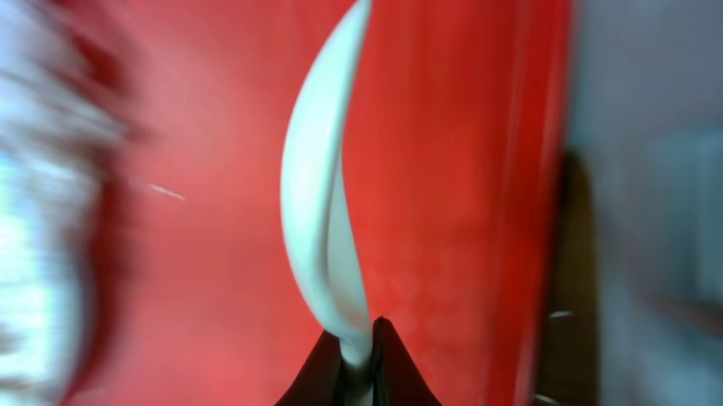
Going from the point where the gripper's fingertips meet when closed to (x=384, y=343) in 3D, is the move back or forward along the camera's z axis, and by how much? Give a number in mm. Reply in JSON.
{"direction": "back", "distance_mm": 19}

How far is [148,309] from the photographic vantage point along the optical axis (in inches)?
7.61

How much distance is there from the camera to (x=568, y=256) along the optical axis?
0.164m

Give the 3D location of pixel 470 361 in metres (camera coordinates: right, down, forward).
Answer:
(0.054, 0.076, 0.174)

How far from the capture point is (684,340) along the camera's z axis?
159 mm

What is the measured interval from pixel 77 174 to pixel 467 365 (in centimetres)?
21.2

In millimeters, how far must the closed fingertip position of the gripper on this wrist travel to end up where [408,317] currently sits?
88

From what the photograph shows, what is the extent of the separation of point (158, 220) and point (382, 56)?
0.460 feet

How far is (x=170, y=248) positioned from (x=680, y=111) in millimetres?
246

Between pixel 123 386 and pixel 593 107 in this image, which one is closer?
pixel 593 107

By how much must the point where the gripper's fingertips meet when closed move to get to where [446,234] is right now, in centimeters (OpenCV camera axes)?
(4.2, -2.0, 7.7)

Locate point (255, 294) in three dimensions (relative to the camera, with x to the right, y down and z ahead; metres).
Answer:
(-0.052, 0.047, 0.185)

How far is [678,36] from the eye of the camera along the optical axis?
0.504 feet

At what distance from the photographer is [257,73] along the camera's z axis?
18.0 cm

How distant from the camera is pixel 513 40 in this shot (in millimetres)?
164

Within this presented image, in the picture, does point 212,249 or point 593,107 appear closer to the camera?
point 593,107

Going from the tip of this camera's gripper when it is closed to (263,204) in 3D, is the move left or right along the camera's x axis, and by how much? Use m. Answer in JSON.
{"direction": "left", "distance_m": 0.047}

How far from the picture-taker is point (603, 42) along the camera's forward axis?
0.515ft

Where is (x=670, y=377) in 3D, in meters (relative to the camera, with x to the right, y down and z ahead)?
(0.139, 0.078, 0.161)

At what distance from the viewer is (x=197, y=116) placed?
0.605 ft

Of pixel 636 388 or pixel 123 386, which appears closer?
pixel 636 388

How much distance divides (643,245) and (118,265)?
0.256 meters

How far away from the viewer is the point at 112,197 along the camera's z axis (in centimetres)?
19.2

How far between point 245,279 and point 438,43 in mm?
148
